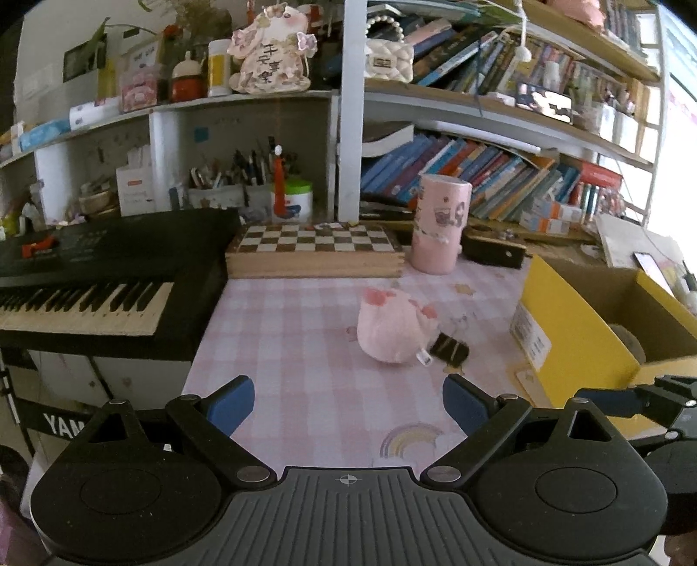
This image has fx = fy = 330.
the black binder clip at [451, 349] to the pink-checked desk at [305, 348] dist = 0.170 metres
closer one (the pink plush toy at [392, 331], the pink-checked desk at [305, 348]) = The pink plush toy
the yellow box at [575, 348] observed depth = 0.275 metres
